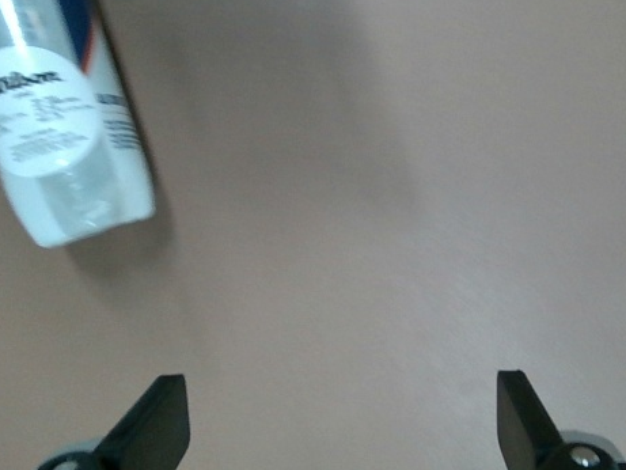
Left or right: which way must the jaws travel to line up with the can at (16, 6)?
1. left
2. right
1
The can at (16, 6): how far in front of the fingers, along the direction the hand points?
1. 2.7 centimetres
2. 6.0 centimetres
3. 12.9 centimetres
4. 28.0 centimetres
3
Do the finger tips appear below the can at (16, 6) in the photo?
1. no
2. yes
2
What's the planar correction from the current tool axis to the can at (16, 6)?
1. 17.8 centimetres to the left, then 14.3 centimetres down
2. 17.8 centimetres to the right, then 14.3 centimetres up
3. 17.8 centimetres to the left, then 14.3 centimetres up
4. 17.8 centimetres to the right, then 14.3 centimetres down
3
